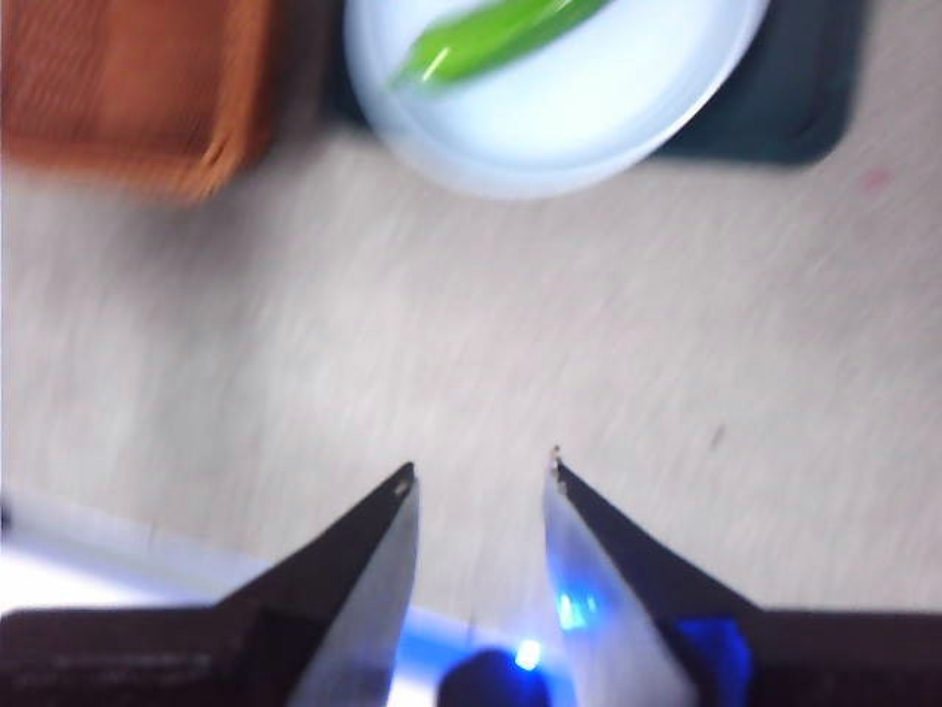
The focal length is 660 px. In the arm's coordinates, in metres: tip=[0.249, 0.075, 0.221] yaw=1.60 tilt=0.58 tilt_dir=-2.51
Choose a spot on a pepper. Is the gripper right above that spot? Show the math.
Pepper: pixel (502, 33)
Where the gripper would land: (634, 456)
Error right in the image: about -0.052 m
Error up in the image: about 0.198 m
Image right, in the arm's axes = (cos(yaw), sin(yaw)) = (cos(1.60), sin(1.60)) = (-0.029, 1.000)
Image up, in the arm's axes = (-sin(yaw), cos(yaw)) = (-1.000, -0.029)
Move = error right * image right + error up * image up = -0.052 * (-0.029, 1.000) + 0.198 * (-1.000, -0.029) = (-0.196, -0.058) m
New position = tip + move = (0.249, 0.075) + (-0.196, -0.058) = (0.053, 0.017) m
Distance to move = sqrt((-0.196)^2 + (-0.058)^2) = 0.204 m
Lined up (within 0.02 m)? 0.204 >= 0.02, so no
